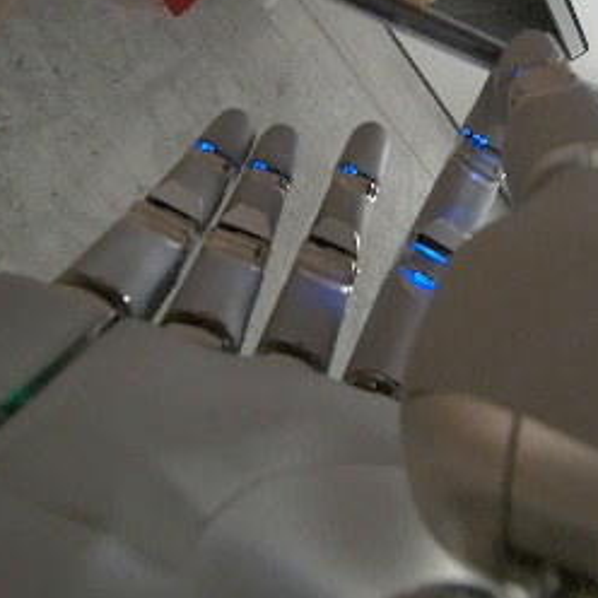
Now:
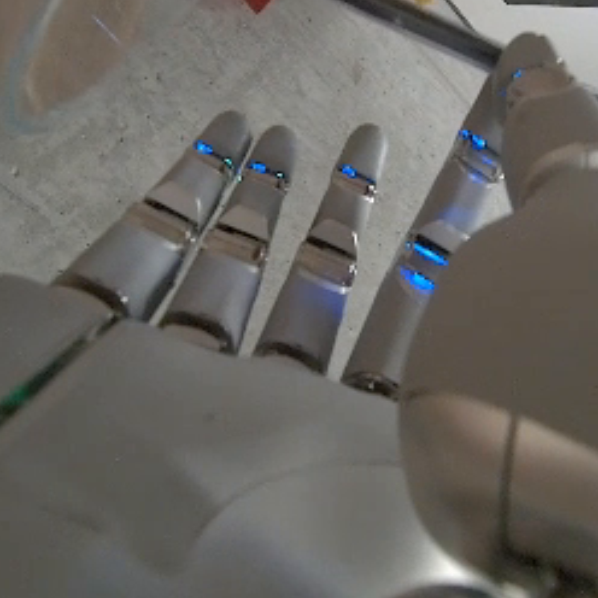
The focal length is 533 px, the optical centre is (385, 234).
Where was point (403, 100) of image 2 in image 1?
[328, 117]
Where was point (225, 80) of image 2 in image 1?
[133, 80]
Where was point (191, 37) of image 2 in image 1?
[100, 32]
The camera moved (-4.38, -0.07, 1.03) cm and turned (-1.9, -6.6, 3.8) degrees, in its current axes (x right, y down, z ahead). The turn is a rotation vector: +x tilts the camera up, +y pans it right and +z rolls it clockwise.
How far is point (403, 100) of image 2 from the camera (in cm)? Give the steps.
Same point in image 1: (328, 117)
Lens distortion: small, but non-square pixels can throw off triangulation
Depth by eye: about 116.4 cm
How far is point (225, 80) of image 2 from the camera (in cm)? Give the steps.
Same point in image 1: (133, 80)
Lens distortion: small, but non-square pixels can throw off triangulation
Depth by eye: about 69.5 cm
